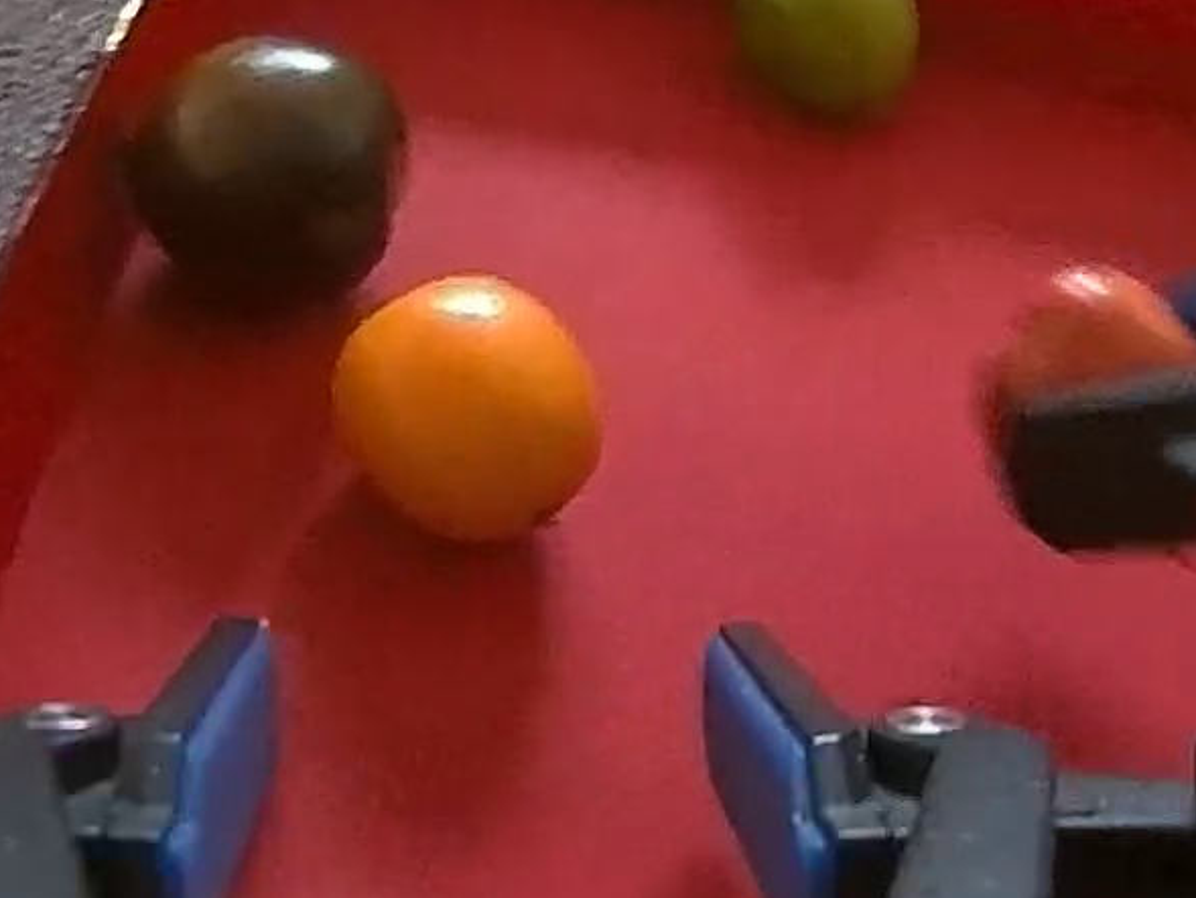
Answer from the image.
Depth estimate for the green tomato near <821, 7>, please. Give it in cm. Format: JSON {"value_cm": 24.3}
the red tray or the dark brown round fruit near <267, 161> nearer to camera
Format: JSON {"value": "red tray"}
Edge to edge, how wide is the dark brown round fruit near <267, 161> (cm)? Format: JSON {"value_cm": 3.6}
